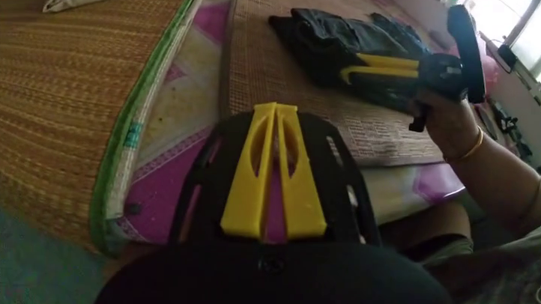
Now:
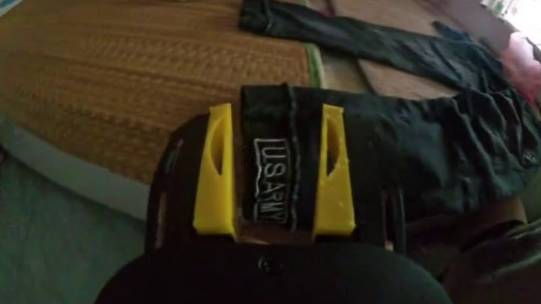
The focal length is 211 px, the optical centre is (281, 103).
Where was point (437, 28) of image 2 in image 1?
[375, 20]
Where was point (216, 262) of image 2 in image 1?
on the gripper
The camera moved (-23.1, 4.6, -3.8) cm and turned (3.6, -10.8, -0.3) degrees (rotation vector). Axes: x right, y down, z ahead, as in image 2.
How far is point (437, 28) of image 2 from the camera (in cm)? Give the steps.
In image 1: (375, 20)
Lens distortion: too large to triangulate
Estimated depth ≈ 103.1 cm
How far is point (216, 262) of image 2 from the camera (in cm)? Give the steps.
In image 1: it moves with the camera, so can't triangulate
Estimated depth ≈ 4.6 cm
